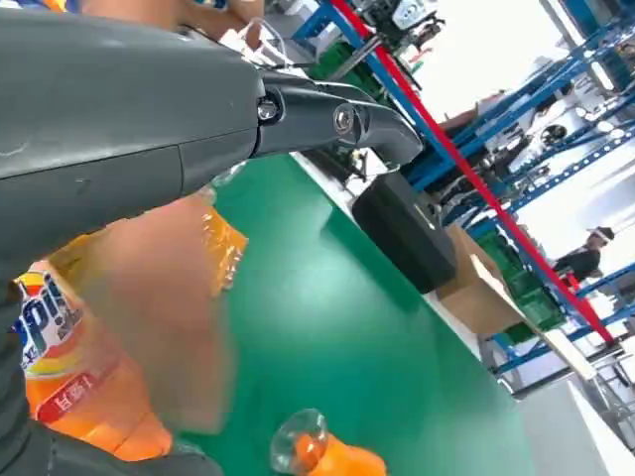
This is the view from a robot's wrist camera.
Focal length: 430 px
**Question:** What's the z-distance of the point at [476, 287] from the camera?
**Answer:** 1.032 m.

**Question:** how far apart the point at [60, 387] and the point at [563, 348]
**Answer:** 0.933 m.

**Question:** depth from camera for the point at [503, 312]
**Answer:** 1.077 m.

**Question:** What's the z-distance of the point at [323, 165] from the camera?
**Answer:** 0.962 m.

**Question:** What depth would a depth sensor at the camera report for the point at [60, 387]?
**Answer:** 0.246 m.

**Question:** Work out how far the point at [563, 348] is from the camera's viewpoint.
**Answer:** 0.885 m.

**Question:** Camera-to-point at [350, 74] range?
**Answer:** 2.637 m.

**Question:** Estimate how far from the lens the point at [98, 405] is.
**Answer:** 0.262 m.

